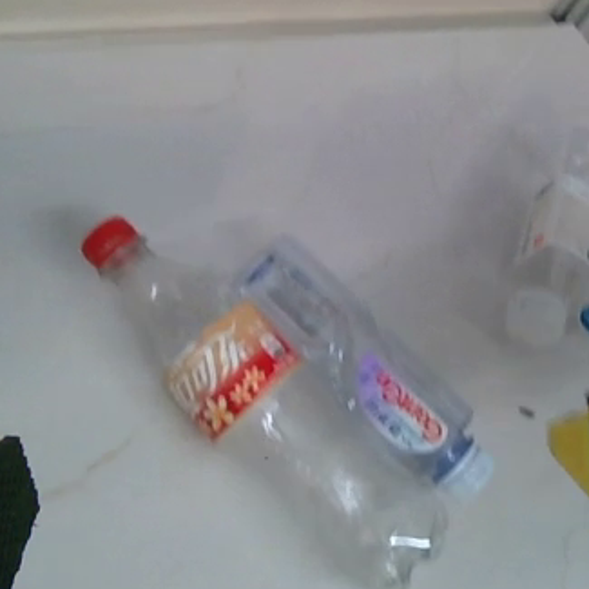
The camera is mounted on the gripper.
the white cap at x=537, y=310 sideways correction = Right by 4.4 inches
measured depth of the white cap at x=537, y=310 = 18.8 inches
